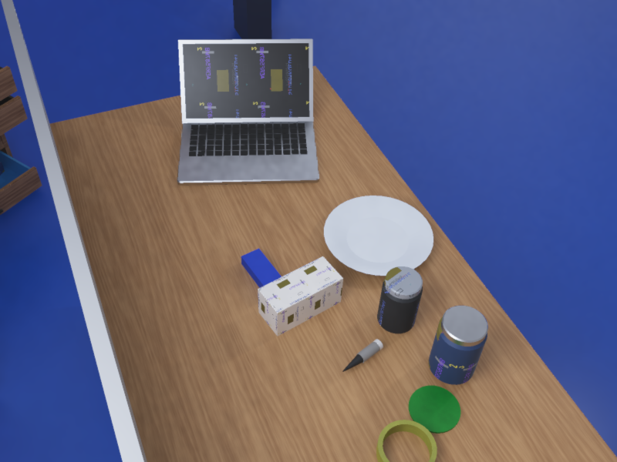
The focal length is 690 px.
**Hey, which is nearer the camera, the spot at (146, 99) or the box located at (300, 296)?**
Closer: the box located at (300, 296)

**Hey, which is nearer the camera, the spot at (194, 60) or the coaster located at (434, 409)?**
Closer: the coaster located at (434, 409)

**Hey, which is nearer the camera, the spot at (190, 107) or the jar located at (458, 344)?**
Closer: the jar located at (458, 344)

**Hey, which is nearer the camera, the spot at (79, 142) or the spot at (431, 394)?**
Closer: the spot at (431, 394)

**Hey, which is nearer the camera, the spot at (372, 273) or the spot at (308, 107)?**
Closer: the spot at (372, 273)

**In the actual world, the jar located at (458, 344) is how far from the box located at (300, 296)? Roughly is fine.**
The distance is about 28 cm.

